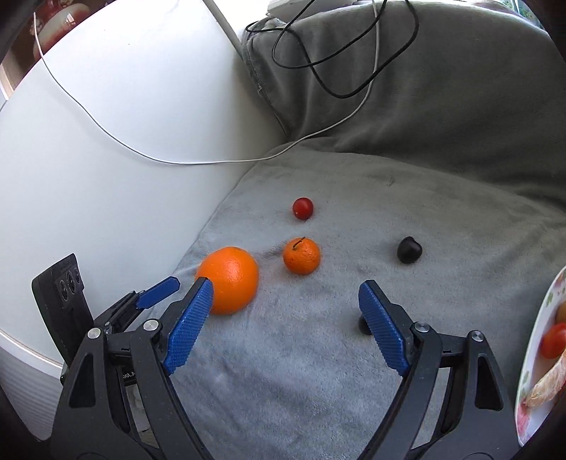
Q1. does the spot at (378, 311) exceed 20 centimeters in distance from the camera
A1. nope

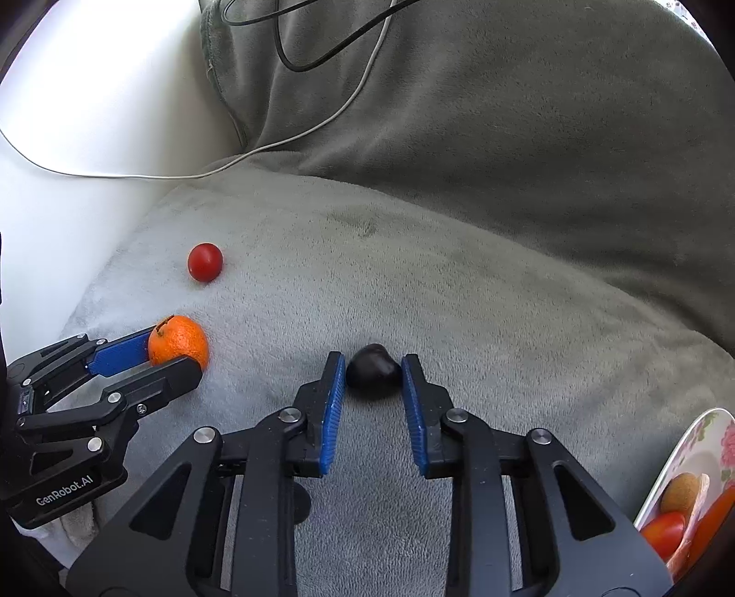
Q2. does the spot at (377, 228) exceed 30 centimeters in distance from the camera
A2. nope

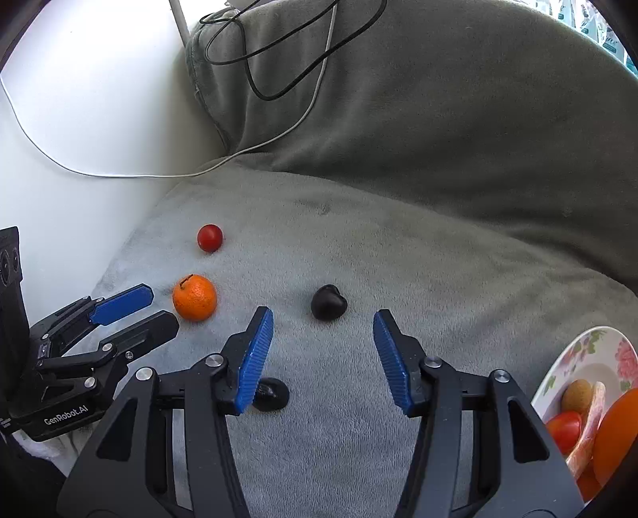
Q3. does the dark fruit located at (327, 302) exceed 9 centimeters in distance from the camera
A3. yep

